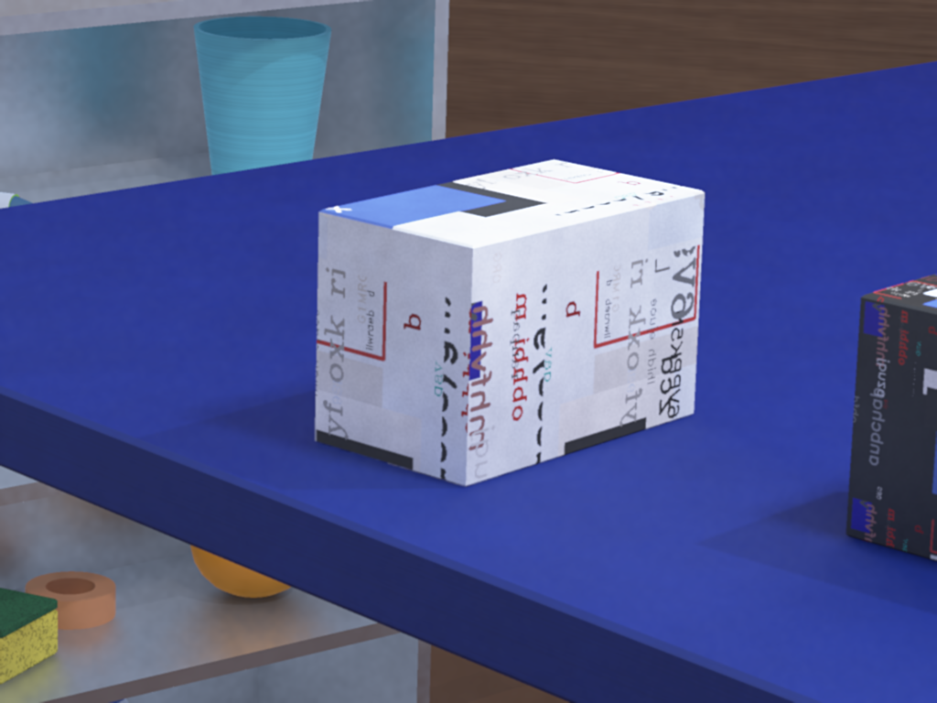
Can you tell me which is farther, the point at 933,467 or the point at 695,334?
the point at 695,334

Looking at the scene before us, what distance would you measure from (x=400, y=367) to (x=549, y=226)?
66mm

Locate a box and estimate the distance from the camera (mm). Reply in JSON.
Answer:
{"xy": [506, 319], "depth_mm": 1050}

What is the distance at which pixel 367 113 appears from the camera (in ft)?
6.87

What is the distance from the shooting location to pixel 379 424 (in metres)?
1.07

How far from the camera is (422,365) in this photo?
1054 millimetres

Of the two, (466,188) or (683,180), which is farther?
(683,180)

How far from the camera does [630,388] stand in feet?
3.63

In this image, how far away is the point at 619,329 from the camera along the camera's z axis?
109.6 centimetres

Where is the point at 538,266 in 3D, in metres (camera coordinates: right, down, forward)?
(0.023, -0.027, 1.057)

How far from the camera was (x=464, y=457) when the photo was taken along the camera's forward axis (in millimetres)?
1049

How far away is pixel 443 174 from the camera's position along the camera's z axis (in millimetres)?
1504

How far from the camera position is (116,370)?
1.17m

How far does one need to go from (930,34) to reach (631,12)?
0.32 meters

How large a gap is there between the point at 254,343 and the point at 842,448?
0.767ft

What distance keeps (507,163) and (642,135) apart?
99mm

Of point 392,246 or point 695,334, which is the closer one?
point 392,246

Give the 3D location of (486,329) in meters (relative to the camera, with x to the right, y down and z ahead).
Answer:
(0.006, -0.007, 1.043)
